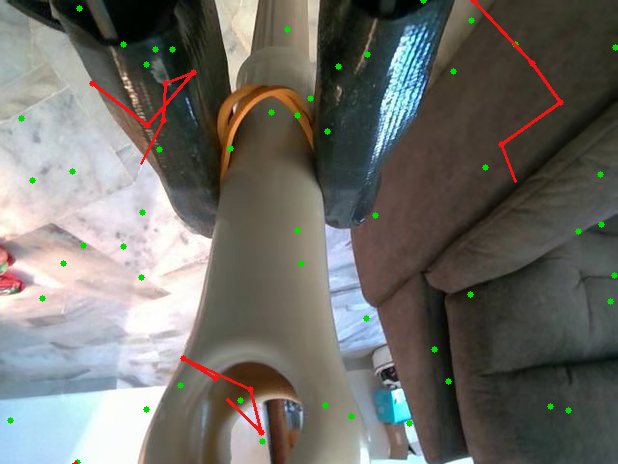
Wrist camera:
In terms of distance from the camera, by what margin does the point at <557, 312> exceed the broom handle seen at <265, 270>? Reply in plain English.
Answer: The camera's distance to the point at <557, 312> is greater than its distance to the broom handle seen at <265, 270> by 78.1 cm.
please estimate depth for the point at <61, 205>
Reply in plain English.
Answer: Along the camera's viewing axis, the point at <61, 205> is 116.5 cm out.
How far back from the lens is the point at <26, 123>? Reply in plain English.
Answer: The distance between the lens and the point at <26, 123> is 92.7 cm.
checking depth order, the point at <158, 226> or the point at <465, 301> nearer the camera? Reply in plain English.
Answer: Comparing the point at <158, 226> and the point at <465, 301>, the smaller distance from the camera belongs to the point at <465, 301>.
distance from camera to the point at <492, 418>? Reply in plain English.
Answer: The depth at the point at <492, 418> is 78.7 cm.
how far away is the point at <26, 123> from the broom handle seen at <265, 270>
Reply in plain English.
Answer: The segment joining the broom handle seen at <265, 270> and the point at <26, 123> has a length of 111.5 cm.
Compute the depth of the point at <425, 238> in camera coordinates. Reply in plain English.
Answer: Along the camera's viewing axis, the point at <425, 238> is 87.8 cm out.
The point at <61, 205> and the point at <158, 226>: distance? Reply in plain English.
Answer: As the crow flies, the point at <61, 205> to the point at <158, 226> is 28.9 cm.
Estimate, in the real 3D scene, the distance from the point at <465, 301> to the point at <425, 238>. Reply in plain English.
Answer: A string stretched from the point at <465, 301> to the point at <425, 238> would measure 15.8 cm.
